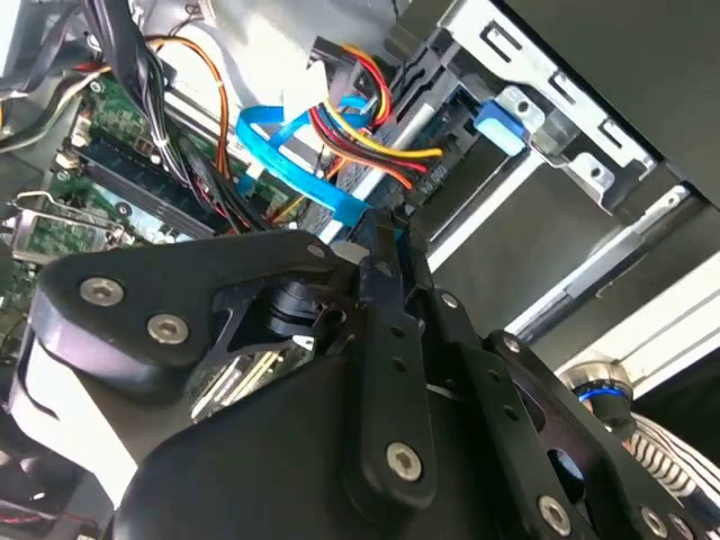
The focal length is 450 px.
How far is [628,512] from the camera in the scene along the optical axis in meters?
0.077

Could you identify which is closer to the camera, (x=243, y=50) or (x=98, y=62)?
(x=98, y=62)

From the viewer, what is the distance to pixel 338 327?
4.25 inches

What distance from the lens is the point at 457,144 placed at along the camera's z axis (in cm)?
15.3

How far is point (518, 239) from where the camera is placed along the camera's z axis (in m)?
0.235

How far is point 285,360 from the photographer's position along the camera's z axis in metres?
0.388

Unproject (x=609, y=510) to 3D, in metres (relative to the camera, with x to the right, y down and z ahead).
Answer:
(0.046, 0.044, 0.081)

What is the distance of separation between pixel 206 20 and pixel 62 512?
33.0 centimetres

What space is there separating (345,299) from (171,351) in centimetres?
5.0

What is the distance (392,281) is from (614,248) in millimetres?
93

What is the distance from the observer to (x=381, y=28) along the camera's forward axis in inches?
10.59

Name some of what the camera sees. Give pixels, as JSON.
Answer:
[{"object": "blue flat wire", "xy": [296, 168]}]

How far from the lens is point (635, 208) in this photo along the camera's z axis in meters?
0.147

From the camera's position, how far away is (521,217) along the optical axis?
24.3 cm

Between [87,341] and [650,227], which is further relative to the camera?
[650,227]

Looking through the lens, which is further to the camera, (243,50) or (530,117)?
(243,50)

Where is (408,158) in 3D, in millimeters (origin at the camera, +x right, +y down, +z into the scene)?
(17, -37, 151)
